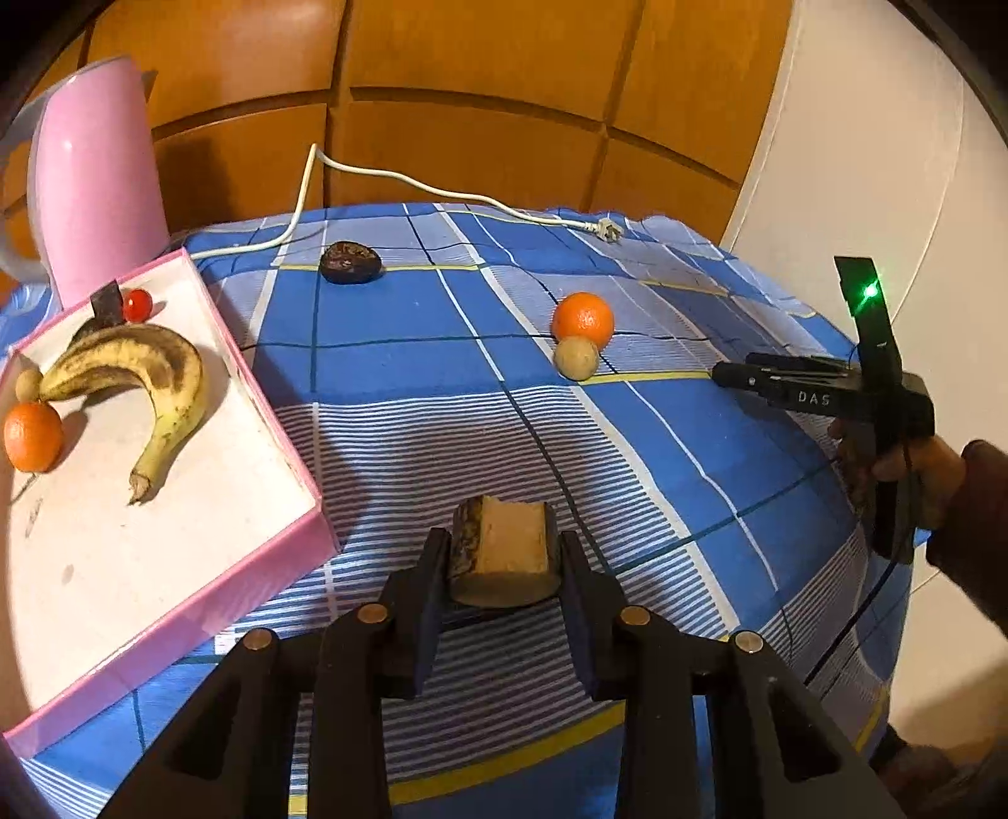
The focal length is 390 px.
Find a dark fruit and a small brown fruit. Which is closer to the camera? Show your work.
Dark fruit: pixel (350, 262), depth ≈ 23.6 cm
Small brown fruit: pixel (575, 356), depth ≈ 20.0 cm
Compare the depths: 20.0 < 23.6
Closer: small brown fruit
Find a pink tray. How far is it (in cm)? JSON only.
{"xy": [265, 555], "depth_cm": 8.2}
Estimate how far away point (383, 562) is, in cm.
11.6
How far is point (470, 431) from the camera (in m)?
0.167
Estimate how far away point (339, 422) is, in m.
0.154
